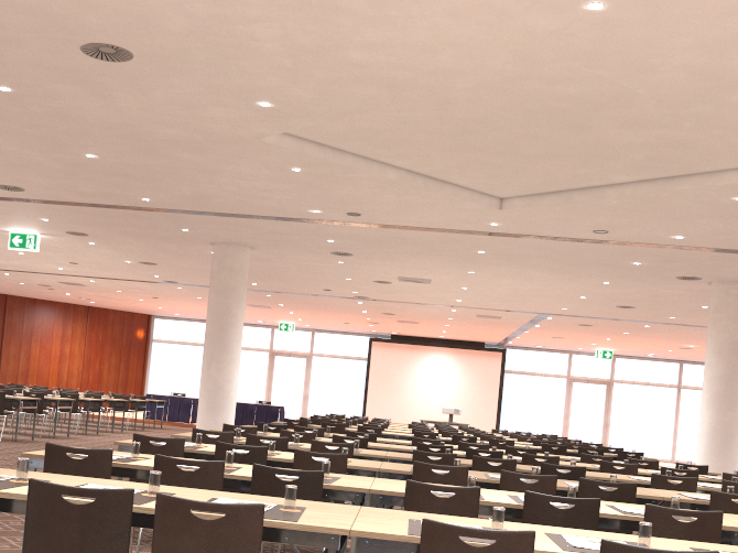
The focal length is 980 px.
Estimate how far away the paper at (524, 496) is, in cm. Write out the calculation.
Opposite edges: (513, 497), (562, 497)
Real size ≈ 31.8 cm
Size in the image = 562 - 513 = 49 px
Depth = focal length × real size / size in the image = 980 × 31.8 / 49 = 636.0 cm
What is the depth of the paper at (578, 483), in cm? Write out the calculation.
Opposite edges: (558, 485), (603, 485)
Real size ≈ 38.0 cm
Size in the image = 603 - 558 = 45 px
Depth = focal length × real size / size in the image = 980 × 38.0 / 45 = 827.6 cm
